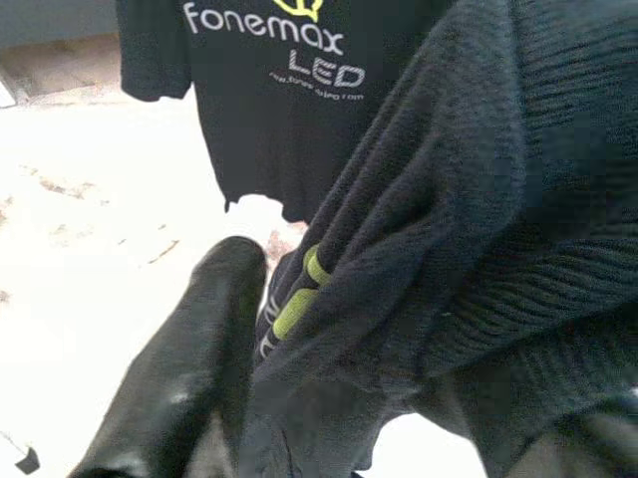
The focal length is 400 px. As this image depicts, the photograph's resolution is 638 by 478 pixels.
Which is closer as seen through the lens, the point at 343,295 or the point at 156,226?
the point at 343,295

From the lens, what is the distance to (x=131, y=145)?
39.67 inches

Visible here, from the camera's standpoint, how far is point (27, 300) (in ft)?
2.668

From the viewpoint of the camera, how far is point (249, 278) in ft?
0.262

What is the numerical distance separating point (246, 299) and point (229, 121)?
1.831 ft

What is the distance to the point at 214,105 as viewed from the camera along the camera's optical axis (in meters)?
0.563

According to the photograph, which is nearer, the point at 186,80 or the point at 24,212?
the point at 186,80

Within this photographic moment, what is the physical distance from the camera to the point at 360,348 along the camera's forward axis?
8.2 centimetres

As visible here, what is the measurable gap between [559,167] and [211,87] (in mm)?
548

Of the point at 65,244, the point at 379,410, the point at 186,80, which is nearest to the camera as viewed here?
the point at 379,410

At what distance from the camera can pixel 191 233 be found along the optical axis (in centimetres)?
92.1

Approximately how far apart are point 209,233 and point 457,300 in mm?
902

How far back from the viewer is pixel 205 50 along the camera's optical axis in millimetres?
488

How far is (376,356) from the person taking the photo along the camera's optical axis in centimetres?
8.0

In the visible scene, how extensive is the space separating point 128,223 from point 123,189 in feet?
0.315

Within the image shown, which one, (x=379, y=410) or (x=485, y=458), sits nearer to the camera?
(x=485, y=458)

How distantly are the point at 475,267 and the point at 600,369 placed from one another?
21mm

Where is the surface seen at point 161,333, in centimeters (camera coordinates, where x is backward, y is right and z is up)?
(-6.5, -2.5, -1.4)

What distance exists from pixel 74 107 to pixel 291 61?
84.4 cm

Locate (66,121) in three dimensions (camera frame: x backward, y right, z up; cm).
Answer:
(-101.5, -64.5, 31.3)

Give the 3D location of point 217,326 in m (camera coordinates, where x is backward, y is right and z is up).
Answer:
(-0.066, -0.017, -0.013)

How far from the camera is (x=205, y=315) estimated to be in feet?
0.220

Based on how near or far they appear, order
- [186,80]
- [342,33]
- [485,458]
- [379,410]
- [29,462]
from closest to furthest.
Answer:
1. [485,458]
2. [379,410]
3. [342,33]
4. [186,80]
5. [29,462]
